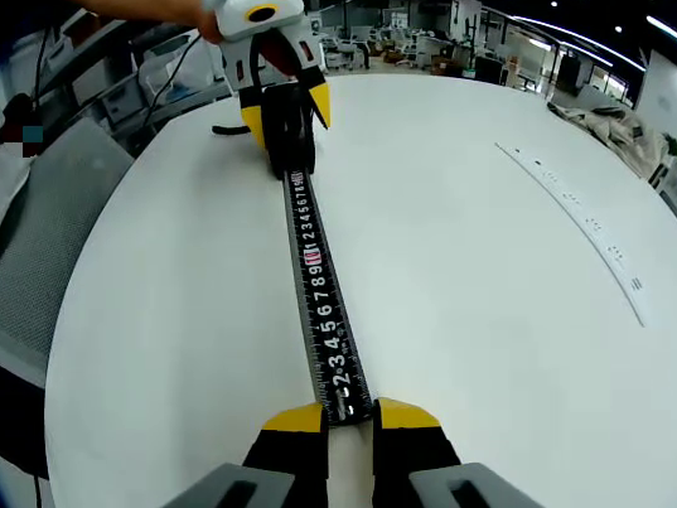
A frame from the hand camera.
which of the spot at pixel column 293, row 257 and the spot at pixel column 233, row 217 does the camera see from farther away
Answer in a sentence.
Between the spot at pixel column 293, row 257 and the spot at pixel column 233, row 217, the one lying at greater depth is the spot at pixel column 233, row 217.
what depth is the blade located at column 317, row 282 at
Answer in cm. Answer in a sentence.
The estimated depth of the blade located at column 317, row 282 from the camera is 15.3 centimetres.
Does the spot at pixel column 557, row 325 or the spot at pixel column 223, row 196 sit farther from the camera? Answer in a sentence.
For the spot at pixel column 557, row 325 versus the spot at pixel column 223, row 196, the deeper object is the spot at pixel column 223, row 196.
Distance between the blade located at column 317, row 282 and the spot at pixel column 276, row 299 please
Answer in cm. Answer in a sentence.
The distance separating the blade located at column 317, row 282 and the spot at pixel column 276, row 299 is roughly 3.3 centimetres.
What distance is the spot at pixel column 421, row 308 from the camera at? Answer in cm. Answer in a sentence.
In this image, the depth of the spot at pixel column 421, row 308 is roughly 15.5 centimetres.
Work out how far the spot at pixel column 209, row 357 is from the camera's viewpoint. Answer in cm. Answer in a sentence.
The spot at pixel column 209, row 357 has a depth from the camera of 14.1 centimetres.
